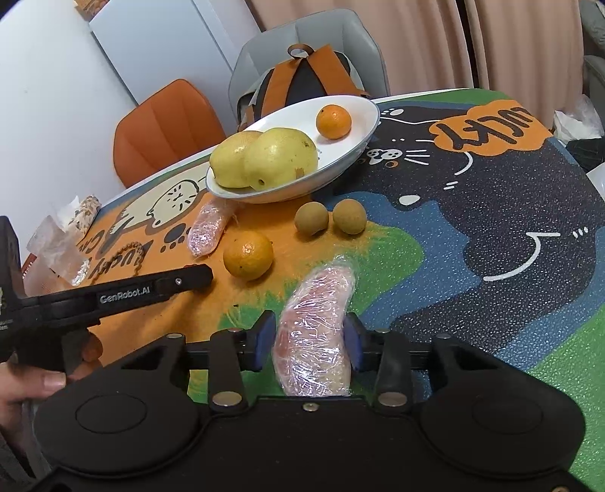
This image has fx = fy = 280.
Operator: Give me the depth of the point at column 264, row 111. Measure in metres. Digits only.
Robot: 0.641
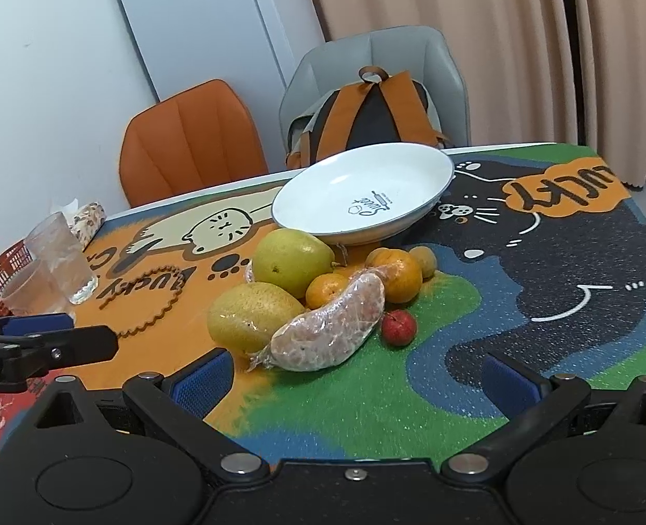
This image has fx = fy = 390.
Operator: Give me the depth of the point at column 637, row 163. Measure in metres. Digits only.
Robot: 1.292
